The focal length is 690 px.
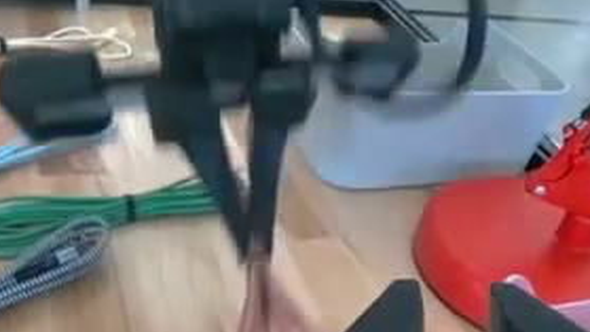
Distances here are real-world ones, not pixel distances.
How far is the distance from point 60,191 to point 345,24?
0.424 metres

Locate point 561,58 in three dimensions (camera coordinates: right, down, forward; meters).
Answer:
(1.410, -0.572, 3.527)

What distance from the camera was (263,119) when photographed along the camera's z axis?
1.020ft

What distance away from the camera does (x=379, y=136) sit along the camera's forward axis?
17.86 inches

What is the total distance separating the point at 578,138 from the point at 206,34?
0.730 feet

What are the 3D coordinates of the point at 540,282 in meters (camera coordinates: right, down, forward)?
(0.143, 0.068, 0.387)

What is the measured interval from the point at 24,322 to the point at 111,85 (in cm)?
12.1

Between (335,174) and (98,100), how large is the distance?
0.190m

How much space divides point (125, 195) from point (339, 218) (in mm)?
133

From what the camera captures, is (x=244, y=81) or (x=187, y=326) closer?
(x=244, y=81)

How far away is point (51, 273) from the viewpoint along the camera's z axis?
357mm

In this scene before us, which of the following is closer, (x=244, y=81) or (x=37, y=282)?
(x=244, y=81)

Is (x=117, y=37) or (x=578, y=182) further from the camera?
(x=117, y=37)

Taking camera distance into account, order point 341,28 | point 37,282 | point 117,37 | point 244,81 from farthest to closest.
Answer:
point 341,28 > point 117,37 > point 37,282 > point 244,81

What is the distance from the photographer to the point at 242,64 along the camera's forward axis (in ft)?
1.001

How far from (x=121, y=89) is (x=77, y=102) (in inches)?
0.78

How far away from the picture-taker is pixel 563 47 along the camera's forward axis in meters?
3.688

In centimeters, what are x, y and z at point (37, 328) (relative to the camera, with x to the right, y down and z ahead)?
(-12.0, 7.7, 34.4)

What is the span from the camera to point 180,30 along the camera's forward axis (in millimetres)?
293

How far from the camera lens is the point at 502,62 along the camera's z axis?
0.580 meters

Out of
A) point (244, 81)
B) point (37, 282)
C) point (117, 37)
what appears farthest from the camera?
point (117, 37)

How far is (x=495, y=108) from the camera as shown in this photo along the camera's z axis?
0.465m

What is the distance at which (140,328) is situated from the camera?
352mm
